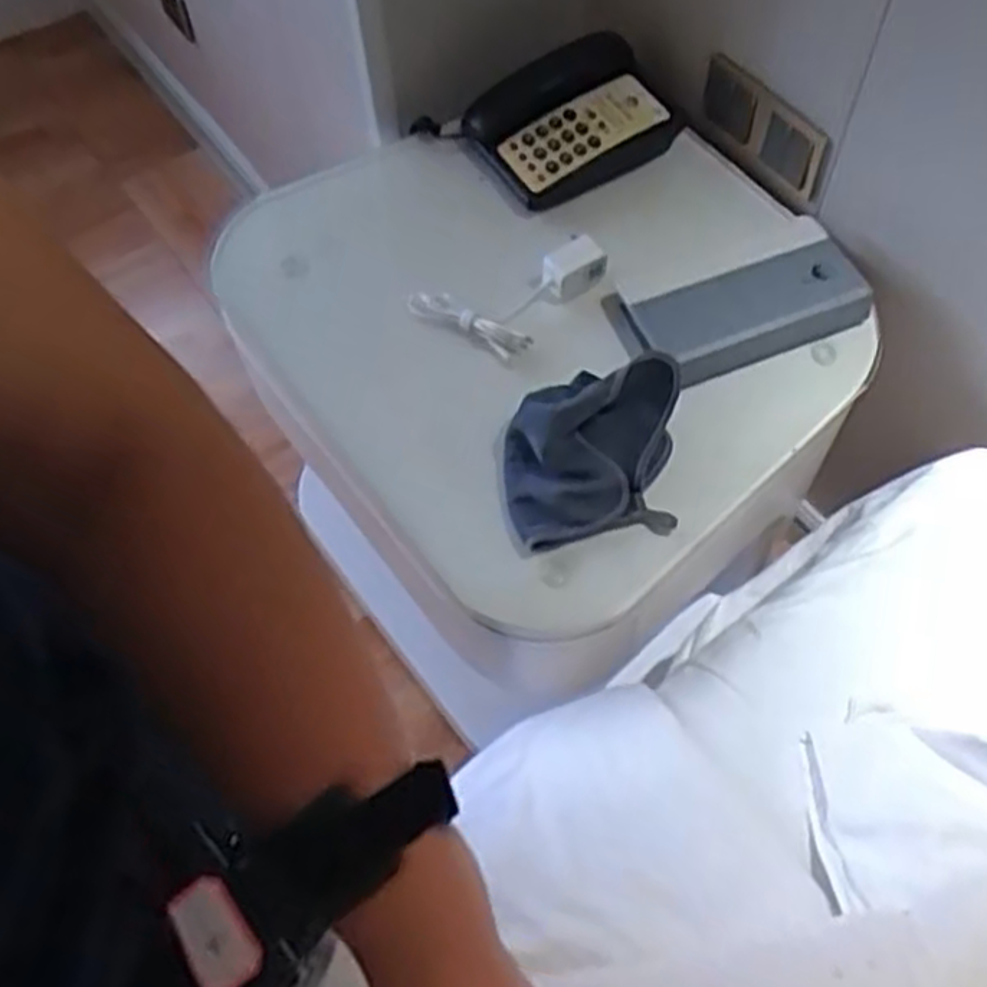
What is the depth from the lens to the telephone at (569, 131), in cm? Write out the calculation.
Edge pixels: (490, 166), (648, 81)
Physical size across the line of sight: about 19.8 cm
Size in pixels = sqrt((648 - 490)^2 + (166 - 81)^2) = 179 px
Focal length: about 1000 px
Distance = focal length * physical size / size in pixels = 1000 * 19.8 / 179 = 110.6 cm
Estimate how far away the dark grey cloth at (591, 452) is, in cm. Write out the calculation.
Edge pixels: (671, 357), (525, 551)
Physical size across the line of sight: about 21.2 cm
Size in pixels = sqrt((671 - 525)^2 + (551 - 357)^2) = 243 px
Distance = focal length * physical size / size in pixels = 1000 * 21.2 / 243 = 87.2 cm
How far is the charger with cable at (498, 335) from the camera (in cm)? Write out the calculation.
Edge pixels: (418, 318), (605, 252)
Physical size across the line of sight: about 19.1 cm
Size in pixels = sqrt((605 - 418)^2 + (318 - 252)^2) = 198 px
Distance = focal length * physical size / size in pixels = 1000 * 19.1 / 198 = 96.5 cm
